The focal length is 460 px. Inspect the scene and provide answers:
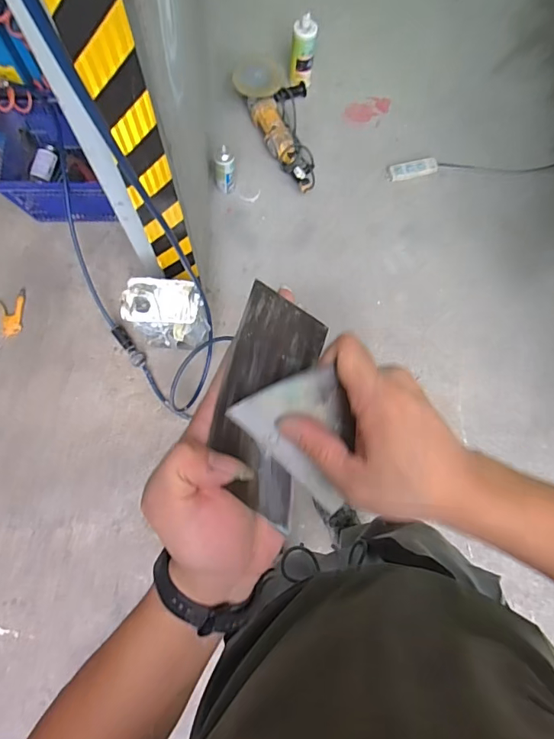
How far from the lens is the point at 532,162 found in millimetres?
1657

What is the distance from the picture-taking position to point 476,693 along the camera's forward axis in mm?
262

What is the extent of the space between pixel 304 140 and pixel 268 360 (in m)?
1.54

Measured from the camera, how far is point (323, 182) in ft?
5.22

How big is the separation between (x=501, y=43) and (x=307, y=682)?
218.9 centimetres

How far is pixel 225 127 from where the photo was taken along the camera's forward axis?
157.8 centimetres

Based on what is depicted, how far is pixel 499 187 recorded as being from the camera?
4.995 ft

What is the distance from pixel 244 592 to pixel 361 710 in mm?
89

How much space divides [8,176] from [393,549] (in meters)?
1.48

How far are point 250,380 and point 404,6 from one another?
2.05 m

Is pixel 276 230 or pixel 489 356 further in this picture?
pixel 276 230

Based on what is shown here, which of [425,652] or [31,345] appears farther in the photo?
[31,345]

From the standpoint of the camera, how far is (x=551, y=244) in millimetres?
1469

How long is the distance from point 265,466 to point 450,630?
0.20 meters

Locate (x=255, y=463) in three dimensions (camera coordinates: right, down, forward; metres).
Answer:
(-0.013, 0.058, 0.283)

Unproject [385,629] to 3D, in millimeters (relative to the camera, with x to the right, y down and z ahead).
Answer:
(78, 186, 326)

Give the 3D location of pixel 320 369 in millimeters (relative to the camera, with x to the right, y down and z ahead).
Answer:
(27, 0, 281)

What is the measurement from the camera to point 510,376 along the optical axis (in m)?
1.38

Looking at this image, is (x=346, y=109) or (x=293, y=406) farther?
(x=346, y=109)

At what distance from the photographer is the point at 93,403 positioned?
1.34m

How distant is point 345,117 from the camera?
1.64 meters

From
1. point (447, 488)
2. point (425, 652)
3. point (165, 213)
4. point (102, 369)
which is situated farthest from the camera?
point (102, 369)

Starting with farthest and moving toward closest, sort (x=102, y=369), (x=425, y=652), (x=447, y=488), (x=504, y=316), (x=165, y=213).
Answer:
(x=504, y=316)
(x=102, y=369)
(x=165, y=213)
(x=425, y=652)
(x=447, y=488)
